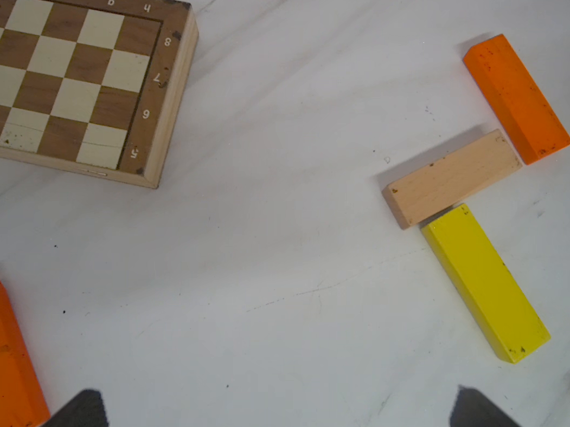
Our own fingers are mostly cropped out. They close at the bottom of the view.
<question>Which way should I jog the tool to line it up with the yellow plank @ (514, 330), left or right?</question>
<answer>Right.</answer>
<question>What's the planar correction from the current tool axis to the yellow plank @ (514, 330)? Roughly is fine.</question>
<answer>Right by 0.14m; down by 0.07m.</answer>
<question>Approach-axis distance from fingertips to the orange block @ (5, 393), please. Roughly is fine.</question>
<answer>About 0.08m.</answer>
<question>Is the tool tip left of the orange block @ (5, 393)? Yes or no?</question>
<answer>No.</answer>
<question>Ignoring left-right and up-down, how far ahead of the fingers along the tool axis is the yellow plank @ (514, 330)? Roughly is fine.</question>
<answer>About 0.10m.</answer>
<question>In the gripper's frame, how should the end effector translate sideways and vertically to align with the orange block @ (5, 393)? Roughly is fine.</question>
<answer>Left by 0.16m; down by 0.09m.</answer>
